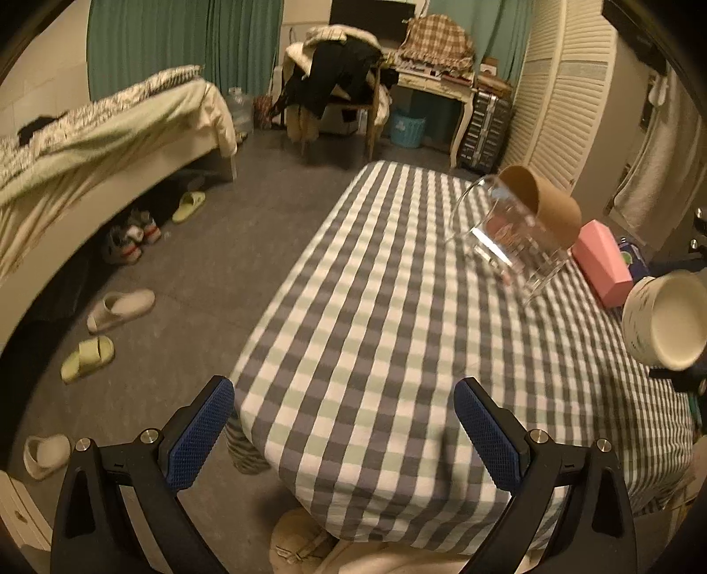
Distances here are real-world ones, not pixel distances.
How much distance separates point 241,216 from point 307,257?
1.07 m

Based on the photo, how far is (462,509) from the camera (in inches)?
3.89

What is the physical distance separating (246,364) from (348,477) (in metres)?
0.08

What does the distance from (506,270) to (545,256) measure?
0.04 m

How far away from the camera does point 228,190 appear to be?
4.182ft

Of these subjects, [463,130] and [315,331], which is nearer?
[315,331]

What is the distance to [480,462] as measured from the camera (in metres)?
0.11

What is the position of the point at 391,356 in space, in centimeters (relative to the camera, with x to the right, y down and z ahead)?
(2.7, 3.1, 15.3)

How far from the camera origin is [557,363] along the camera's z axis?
15.6 centimetres

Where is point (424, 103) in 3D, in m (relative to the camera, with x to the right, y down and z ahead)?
(0.711, -1.734, 1.832)

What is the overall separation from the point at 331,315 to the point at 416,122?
2.35 meters

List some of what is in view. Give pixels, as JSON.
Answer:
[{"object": "glass jug", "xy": [508, 238]}]

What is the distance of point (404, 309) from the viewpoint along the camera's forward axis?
17.7 cm

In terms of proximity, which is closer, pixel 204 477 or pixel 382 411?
pixel 382 411

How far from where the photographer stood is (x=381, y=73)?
3.975ft

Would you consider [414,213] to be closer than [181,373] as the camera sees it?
Yes

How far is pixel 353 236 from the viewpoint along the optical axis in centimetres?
22.5

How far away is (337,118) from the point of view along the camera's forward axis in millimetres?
1843
